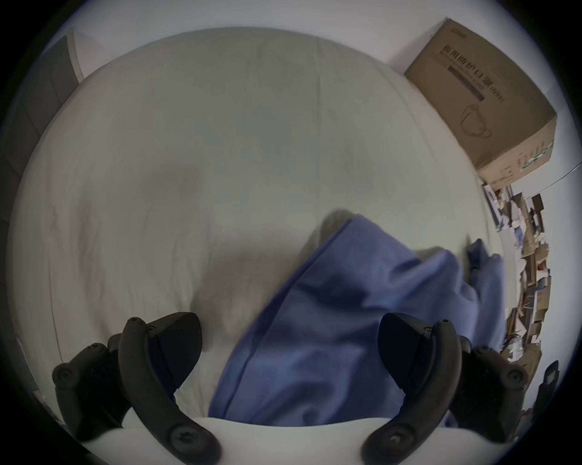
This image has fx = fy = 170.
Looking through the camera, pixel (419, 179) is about 0.156 m away.
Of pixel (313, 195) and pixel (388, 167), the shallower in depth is pixel (313, 195).
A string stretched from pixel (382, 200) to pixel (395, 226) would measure 0.023 m.
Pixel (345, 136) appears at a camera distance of 0.139 m.
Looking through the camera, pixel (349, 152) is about 0.133 m away.
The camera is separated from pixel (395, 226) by 0.123 m.
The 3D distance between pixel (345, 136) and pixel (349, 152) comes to 0.021 m.
